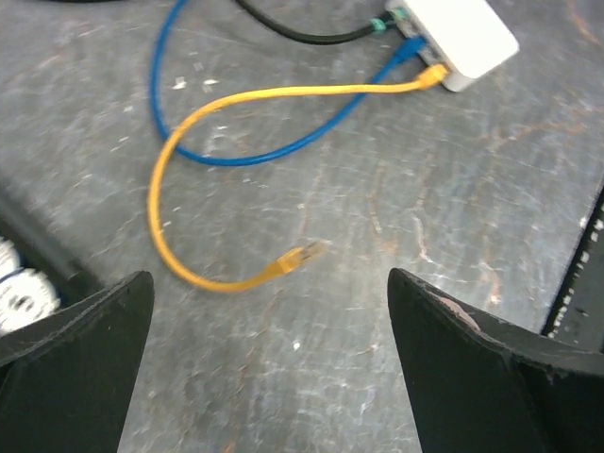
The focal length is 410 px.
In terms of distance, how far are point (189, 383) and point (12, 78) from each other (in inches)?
10.88

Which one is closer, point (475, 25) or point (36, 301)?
point (36, 301)

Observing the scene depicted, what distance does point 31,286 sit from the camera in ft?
0.776

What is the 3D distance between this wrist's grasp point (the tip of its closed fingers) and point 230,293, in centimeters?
15.9

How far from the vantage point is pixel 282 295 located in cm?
30.5

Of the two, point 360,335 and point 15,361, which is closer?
point 15,361

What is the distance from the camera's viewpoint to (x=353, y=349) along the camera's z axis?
12.01 inches

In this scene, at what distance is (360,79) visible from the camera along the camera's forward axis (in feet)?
1.174

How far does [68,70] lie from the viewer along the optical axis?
31.8cm

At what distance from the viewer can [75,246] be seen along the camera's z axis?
0.288 metres

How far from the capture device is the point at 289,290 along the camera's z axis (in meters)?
0.307

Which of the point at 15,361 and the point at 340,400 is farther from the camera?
the point at 340,400

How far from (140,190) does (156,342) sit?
0.114m

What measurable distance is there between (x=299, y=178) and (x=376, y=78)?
110mm

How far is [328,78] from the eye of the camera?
13.90 inches

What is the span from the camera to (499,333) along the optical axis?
0.297 feet

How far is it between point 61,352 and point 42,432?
0.015 metres

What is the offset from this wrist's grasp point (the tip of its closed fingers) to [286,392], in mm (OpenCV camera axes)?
(1, 99, 142)

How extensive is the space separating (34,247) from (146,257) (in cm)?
7.6

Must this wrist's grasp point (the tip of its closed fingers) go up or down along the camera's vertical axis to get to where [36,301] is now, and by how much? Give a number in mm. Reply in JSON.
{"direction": "down", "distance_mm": 27}

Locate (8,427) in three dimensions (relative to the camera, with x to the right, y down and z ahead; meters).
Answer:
(-0.049, 0.034, 0.065)

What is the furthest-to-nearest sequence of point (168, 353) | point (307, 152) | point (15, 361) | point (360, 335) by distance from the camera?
1. point (307, 152)
2. point (360, 335)
3. point (168, 353)
4. point (15, 361)

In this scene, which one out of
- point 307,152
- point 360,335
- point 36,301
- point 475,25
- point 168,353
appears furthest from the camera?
point 475,25

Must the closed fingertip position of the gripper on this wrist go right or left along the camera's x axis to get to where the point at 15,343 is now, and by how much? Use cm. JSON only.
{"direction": "left", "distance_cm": 4.6}

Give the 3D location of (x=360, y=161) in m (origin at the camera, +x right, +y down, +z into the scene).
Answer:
(0.048, -0.053, 0.340)

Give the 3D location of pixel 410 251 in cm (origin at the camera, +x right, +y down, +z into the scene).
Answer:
(8.5, 2.0, 32.9)

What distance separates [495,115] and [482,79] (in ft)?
0.117
